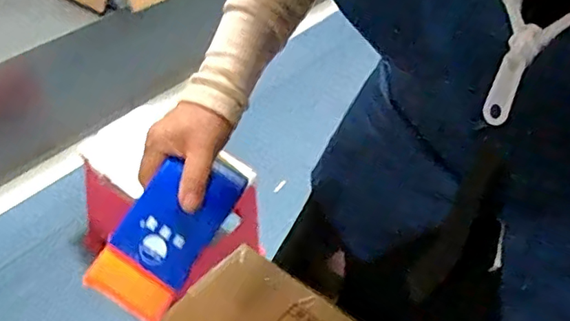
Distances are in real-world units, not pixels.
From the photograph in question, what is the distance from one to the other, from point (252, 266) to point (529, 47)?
0.44m

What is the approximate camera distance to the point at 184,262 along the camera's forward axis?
0.43m

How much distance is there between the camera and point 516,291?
501 millimetres

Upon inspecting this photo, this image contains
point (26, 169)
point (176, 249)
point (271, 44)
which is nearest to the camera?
point (176, 249)

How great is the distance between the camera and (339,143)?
0.66 metres

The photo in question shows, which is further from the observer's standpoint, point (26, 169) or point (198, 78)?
point (26, 169)

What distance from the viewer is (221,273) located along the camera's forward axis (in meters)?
0.57

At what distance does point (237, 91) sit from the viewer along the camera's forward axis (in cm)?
45.1

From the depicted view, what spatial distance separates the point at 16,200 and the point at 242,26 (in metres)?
1.07

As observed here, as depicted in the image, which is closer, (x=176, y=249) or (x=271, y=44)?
(x=176, y=249)

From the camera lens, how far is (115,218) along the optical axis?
1157mm

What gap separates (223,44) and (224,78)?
3.3 cm

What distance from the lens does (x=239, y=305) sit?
1.804 feet

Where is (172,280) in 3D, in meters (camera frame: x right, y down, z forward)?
(-0.093, 0.098, 0.421)

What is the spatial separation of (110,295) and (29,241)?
0.91 m

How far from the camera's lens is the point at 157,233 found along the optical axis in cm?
42.3

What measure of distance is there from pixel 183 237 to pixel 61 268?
88.0cm

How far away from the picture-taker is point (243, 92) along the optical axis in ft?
1.49

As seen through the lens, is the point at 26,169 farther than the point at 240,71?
Yes

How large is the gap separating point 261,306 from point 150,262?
17.6 cm

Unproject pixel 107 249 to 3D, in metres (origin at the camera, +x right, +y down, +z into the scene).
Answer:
(-0.149, 0.075, 0.423)

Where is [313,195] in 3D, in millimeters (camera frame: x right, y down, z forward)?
(35, 47, 707)

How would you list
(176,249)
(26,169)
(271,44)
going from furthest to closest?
(26,169)
(271,44)
(176,249)
